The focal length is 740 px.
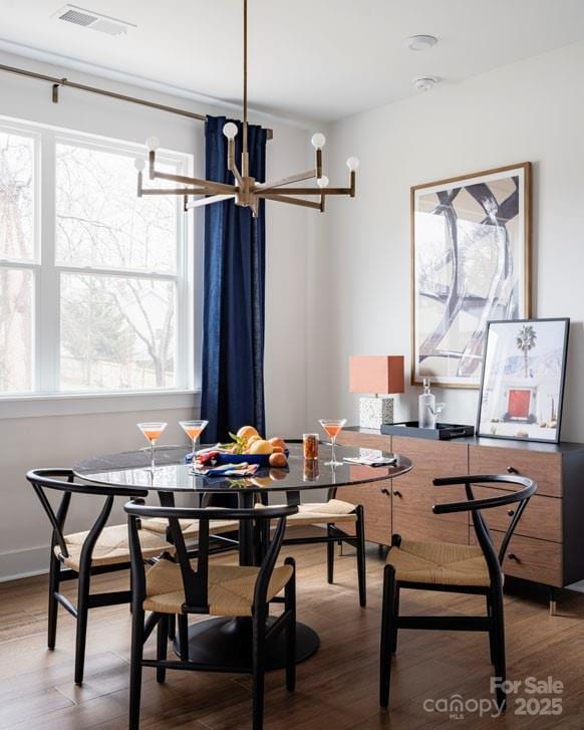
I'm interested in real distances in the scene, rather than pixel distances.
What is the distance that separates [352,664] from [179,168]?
318cm

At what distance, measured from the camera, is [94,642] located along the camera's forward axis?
121 inches

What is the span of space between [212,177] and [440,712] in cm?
331

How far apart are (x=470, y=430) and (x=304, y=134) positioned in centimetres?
248

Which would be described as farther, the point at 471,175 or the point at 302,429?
the point at 302,429

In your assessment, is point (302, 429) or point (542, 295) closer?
point (542, 295)

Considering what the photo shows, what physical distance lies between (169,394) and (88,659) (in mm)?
1912

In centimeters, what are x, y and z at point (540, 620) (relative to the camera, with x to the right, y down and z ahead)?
(112, 115, 334)

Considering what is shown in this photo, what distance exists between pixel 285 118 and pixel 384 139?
2.34 feet

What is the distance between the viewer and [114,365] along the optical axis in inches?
174

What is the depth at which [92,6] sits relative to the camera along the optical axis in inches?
135

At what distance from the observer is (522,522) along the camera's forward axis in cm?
354

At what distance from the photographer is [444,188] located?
4.42 metres

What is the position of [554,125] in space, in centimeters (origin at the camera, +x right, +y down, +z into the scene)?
(137, -126, 389)

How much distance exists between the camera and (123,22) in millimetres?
3598

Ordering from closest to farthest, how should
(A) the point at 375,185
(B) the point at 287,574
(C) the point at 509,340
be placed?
(B) the point at 287,574 < (C) the point at 509,340 < (A) the point at 375,185

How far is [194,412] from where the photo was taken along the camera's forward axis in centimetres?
471

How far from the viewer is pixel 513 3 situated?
3.38 metres

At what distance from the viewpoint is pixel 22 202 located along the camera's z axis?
4.07m

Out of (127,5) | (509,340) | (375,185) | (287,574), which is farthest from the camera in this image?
(375,185)

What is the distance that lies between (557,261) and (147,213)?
95.0 inches

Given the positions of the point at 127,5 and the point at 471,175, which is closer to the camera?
the point at 127,5

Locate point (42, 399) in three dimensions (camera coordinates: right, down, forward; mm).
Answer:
(-1352, 185, 4027)
